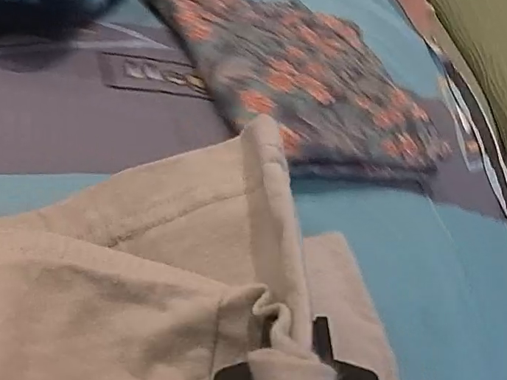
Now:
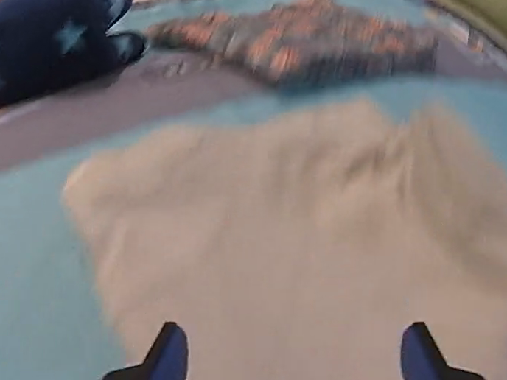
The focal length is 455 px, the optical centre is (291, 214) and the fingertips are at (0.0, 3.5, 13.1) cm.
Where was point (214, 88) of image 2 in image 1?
[172, 130]
